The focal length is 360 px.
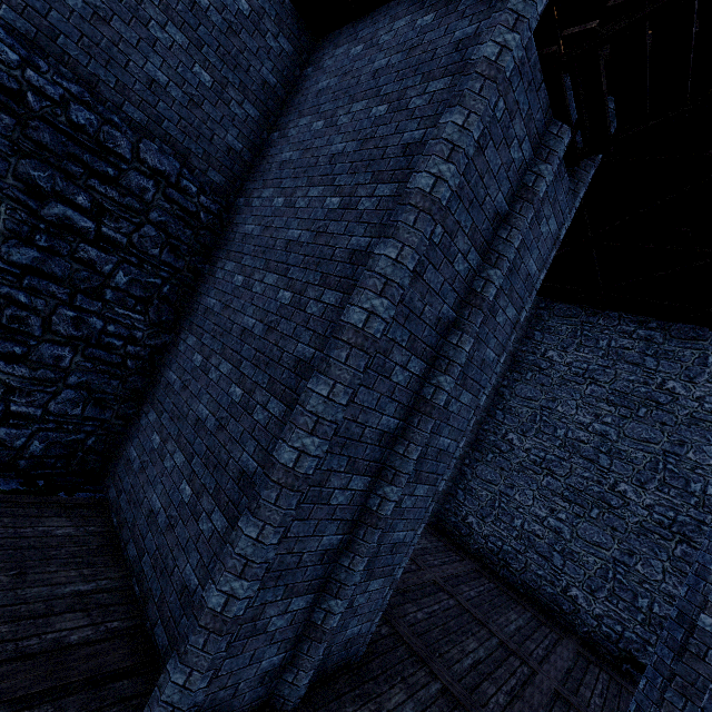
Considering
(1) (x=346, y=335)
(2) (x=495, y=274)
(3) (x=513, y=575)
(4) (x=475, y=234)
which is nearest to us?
(1) (x=346, y=335)

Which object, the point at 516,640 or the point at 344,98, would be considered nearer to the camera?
the point at 344,98

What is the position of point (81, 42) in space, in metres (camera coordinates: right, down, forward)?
(-4.04, -4.61, 5.24)

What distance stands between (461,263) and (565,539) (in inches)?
442

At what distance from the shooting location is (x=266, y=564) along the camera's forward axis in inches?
137

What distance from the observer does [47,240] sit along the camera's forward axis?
5285 mm

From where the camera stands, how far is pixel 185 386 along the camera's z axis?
5.91 meters

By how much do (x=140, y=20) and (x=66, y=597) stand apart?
8.29 meters

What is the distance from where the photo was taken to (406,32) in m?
5.36

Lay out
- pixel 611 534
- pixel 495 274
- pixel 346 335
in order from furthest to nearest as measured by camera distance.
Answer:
pixel 611 534
pixel 495 274
pixel 346 335

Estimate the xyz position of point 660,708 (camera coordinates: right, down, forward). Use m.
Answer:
(4.29, 4.96, 5.02)

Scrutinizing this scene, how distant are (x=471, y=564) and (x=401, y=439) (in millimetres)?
9748

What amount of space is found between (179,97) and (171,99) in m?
0.15

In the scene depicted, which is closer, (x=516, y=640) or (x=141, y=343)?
(x=141, y=343)

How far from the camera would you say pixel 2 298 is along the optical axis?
16.8ft

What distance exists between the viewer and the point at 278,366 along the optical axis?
4.54 meters

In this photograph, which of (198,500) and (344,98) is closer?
(198,500)

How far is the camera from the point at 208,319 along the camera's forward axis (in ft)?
20.4

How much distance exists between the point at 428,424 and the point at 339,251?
2448 mm

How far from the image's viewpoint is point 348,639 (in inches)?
201

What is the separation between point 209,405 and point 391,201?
3.77m

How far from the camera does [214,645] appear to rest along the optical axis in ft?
11.0

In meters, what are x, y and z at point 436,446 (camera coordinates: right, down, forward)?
(1.16, 1.30, 5.11)
